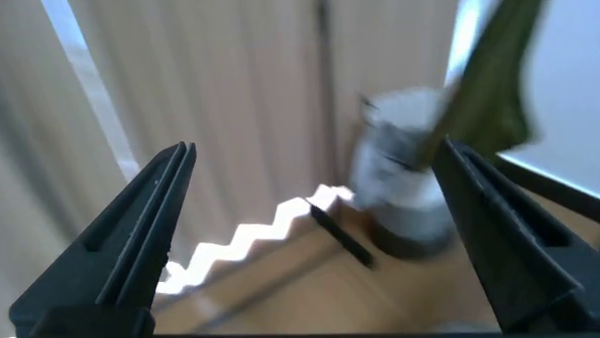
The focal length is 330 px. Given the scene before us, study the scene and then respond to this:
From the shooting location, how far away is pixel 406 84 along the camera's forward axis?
53.25 inches

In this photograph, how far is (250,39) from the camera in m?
0.953

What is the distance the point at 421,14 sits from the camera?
1.221 metres

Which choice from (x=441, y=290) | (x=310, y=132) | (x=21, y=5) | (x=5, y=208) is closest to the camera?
(x=21, y=5)

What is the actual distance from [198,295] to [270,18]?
932mm

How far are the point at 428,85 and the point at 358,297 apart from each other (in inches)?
37.07

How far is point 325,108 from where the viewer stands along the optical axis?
1203mm

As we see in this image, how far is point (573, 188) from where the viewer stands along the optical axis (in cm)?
121.4

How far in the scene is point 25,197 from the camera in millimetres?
816

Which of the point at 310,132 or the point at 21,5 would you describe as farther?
the point at 310,132

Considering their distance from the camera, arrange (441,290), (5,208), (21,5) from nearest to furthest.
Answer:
(21,5) < (5,208) < (441,290)

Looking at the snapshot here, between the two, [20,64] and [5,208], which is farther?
[5,208]

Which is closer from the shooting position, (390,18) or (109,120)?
(109,120)

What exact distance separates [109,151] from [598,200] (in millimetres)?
1605

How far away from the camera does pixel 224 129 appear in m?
1.043

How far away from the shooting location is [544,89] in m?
1.203

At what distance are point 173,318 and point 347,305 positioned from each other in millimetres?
561

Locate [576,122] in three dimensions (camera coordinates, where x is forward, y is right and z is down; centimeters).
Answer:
(114.8, 96.4, -16.2)

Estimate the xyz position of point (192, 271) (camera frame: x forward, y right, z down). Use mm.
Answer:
(1166, -394, 373)

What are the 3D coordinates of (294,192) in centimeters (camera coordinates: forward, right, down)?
(133.5, -2.5, 9.5)

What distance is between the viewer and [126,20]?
0.784 m

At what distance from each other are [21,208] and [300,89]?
0.887m

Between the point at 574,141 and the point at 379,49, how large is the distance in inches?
30.21
